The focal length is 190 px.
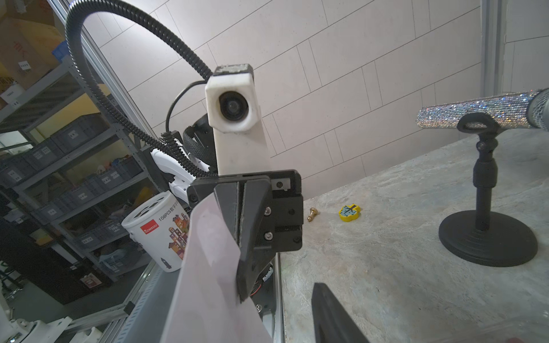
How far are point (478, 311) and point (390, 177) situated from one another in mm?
366

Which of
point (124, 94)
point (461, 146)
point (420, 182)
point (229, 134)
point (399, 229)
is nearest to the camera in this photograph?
point (229, 134)

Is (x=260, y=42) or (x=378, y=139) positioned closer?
(x=260, y=42)

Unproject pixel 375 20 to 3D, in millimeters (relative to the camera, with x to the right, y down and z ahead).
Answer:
(296, -411, 522)

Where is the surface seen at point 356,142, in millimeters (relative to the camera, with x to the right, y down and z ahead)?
(312, -127, 663)

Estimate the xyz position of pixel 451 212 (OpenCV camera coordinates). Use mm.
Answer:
(394, 59, 407)

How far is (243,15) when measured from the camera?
53.9cm

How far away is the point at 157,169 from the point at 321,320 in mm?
415

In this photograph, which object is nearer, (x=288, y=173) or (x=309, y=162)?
(x=288, y=173)

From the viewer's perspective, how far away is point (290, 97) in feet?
2.04

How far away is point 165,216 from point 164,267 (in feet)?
0.60

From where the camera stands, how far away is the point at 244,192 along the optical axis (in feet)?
0.49

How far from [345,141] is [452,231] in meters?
0.38

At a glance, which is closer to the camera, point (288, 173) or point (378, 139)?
point (288, 173)

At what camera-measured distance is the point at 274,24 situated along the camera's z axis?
0.54m

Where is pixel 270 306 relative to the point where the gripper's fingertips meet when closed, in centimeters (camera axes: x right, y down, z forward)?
(0.9, 19.9, 31.8)

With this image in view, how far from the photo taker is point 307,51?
1.852ft

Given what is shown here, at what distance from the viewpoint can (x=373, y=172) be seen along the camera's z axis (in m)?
0.70

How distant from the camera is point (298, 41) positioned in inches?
21.90

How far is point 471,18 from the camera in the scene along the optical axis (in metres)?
0.51

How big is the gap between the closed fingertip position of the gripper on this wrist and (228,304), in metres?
0.02

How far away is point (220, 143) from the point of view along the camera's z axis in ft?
0.54

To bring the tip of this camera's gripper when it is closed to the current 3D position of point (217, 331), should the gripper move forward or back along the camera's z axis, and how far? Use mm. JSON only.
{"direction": "back", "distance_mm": 22}

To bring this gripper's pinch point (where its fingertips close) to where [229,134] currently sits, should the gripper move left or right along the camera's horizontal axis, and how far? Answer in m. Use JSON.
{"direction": "left", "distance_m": 0.031}

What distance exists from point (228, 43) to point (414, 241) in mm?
674

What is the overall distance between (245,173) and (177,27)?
2.023ft

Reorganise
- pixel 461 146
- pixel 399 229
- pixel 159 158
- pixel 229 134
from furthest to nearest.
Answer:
pixel 461 146 > pixel 399 229 > pixel 159 158 > pixel 229 134
